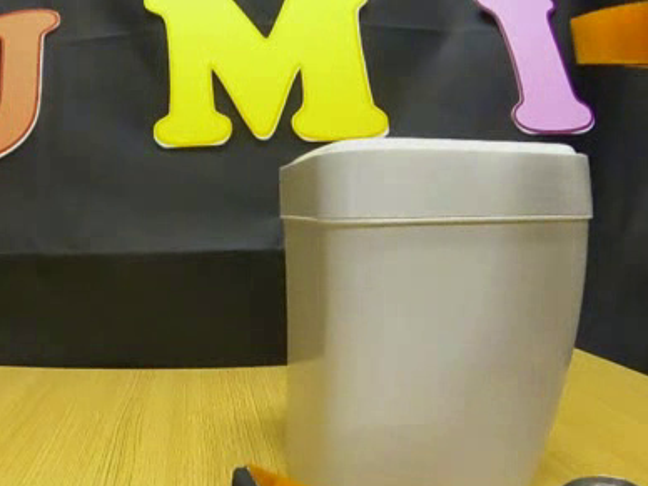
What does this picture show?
A pale grey plastic container with a lid stands on a wooden surface in front of a dark backdrop with colourful letters.
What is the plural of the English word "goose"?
The plural of "goose" is "geese".
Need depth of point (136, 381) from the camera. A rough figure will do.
619 millimeters or so.
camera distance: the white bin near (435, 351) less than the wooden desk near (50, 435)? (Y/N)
Y
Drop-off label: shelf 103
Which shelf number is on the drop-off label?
The label says shelf 103.
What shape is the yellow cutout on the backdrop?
The letter M
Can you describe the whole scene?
A light-coloured bin-like container sits on a light wood-grain surface. Behind it is a black backdrop decorated with large orange, yellow and purple letters. Bits of orange show at the right edge and the bottom of the view.
